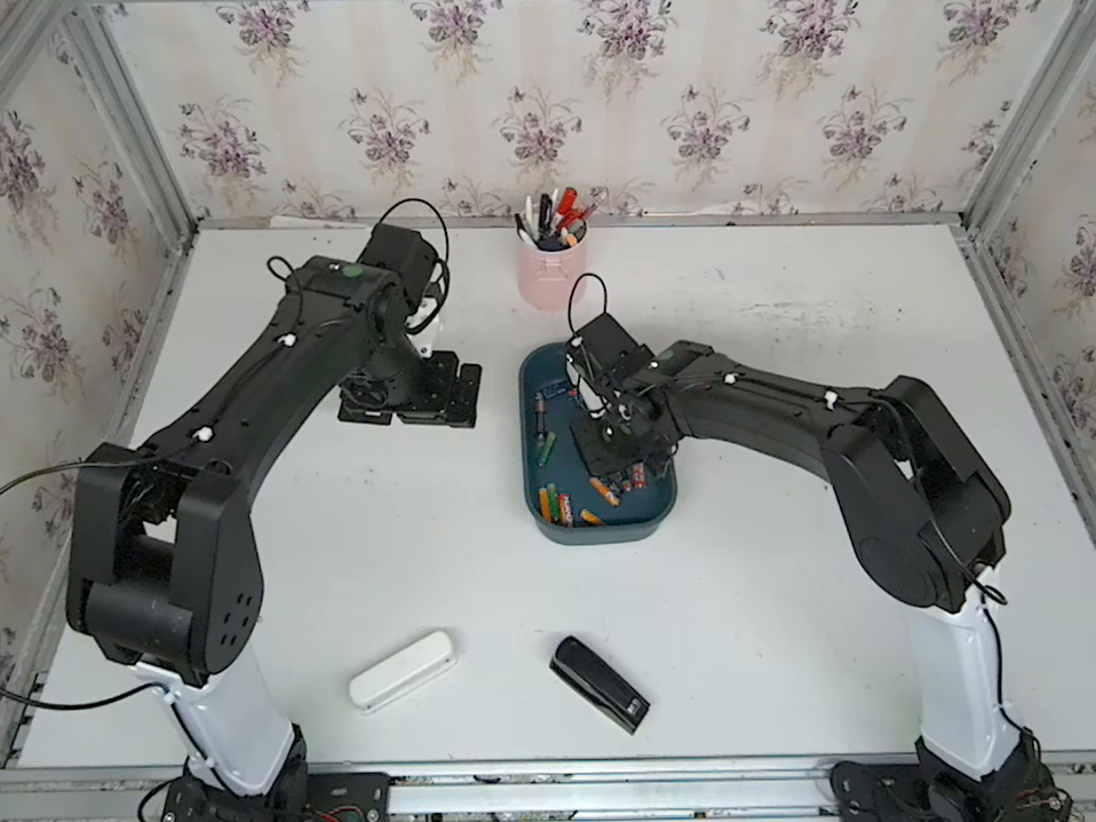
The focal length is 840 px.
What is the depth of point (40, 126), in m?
0.924
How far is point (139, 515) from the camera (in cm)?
50.9
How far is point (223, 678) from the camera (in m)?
0.499
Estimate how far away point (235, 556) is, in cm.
47.5
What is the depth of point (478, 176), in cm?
121.8
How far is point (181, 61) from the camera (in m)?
1.062
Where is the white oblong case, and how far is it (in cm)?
(397, 676), 79.5 cm
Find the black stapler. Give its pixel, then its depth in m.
(595, 681), 0.790 m
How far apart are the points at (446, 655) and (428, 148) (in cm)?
66.8
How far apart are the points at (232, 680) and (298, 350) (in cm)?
22.1
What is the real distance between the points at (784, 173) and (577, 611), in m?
0.696
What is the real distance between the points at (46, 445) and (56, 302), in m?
0.164
